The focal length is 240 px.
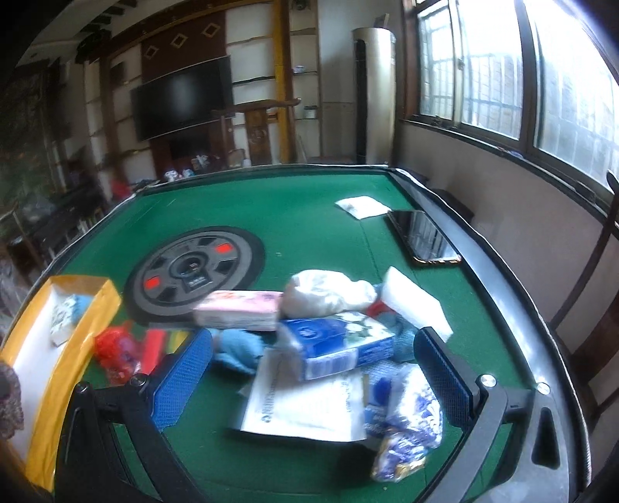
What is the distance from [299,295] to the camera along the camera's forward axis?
196 mm

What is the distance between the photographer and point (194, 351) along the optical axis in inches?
3.45

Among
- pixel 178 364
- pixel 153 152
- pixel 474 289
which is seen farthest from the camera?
pixel 153 152

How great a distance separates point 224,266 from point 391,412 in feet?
0.874

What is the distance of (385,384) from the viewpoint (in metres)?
0.150

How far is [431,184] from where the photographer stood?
1491 mm

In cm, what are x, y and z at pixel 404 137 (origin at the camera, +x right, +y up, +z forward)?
(81.7, 107.5, 176.0)

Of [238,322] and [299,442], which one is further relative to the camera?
[238,322]

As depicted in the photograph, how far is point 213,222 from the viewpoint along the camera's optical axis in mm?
422

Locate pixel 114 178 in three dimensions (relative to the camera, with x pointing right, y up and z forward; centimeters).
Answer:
(-246.2, 103.8, 210.3)

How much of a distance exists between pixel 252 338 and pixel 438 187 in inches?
64.81

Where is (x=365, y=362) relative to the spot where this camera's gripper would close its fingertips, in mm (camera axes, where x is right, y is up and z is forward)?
(36, -32, 21)

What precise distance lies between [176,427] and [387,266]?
295 millimetres

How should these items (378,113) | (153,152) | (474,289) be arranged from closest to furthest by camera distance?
1. (474,289)
2. (378,113)
3. (153,152)

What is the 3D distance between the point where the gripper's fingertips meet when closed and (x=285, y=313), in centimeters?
7.8

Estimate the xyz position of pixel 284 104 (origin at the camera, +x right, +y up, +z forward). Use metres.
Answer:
(-0.128, 0.779, 0.996)

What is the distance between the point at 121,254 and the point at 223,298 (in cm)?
31.7

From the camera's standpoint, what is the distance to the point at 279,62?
1625mm

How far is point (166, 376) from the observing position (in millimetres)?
65

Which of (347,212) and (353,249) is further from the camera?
(347,212)

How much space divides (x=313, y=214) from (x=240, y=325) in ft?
0.907

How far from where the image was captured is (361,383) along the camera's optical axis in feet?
0.502

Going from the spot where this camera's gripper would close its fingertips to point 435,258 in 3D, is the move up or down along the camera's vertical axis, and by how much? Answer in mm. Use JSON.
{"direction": "up", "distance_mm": 41}

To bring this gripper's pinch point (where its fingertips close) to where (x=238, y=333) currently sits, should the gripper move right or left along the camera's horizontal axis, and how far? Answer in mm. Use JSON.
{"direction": "left", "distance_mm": 60}

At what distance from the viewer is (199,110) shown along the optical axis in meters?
1.824

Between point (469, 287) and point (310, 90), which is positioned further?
point (310, 90)
